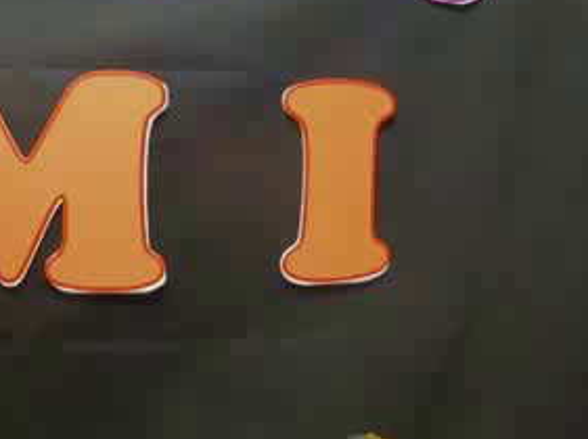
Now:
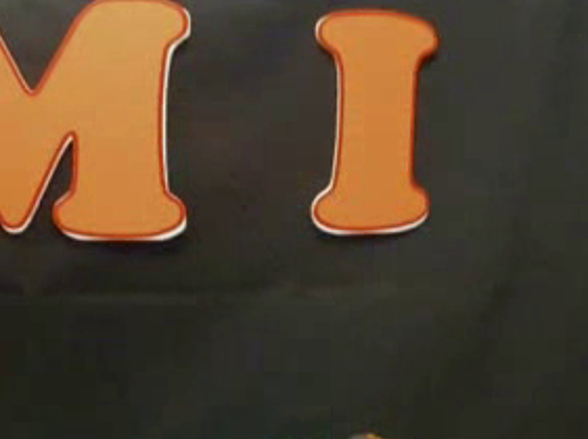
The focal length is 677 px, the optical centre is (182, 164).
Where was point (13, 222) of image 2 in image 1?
[8, 277]
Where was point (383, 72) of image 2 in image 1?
[345, 136]
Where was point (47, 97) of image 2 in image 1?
[38, 163]
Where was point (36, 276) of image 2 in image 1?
[29, 326]
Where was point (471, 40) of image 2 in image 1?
[427, 103]
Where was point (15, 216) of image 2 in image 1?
[10, 271]
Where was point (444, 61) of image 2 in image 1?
[401, 124]
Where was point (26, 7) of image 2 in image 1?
[18, 80]
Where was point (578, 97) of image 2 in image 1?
[530, 150]
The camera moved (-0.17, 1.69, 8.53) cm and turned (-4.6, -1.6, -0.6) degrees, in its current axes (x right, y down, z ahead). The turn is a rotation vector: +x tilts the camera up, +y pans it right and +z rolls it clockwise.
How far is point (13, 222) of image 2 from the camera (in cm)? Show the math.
Match in image 1: (8, 277)
Lens distortion: too large to triangulate
Estimated depth ~ 79.3 cm
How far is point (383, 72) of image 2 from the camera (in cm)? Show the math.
Match in image 1: (345, 136)
Lens distortion: too large to triangulate
Estimated depth ~ 84.0 cm
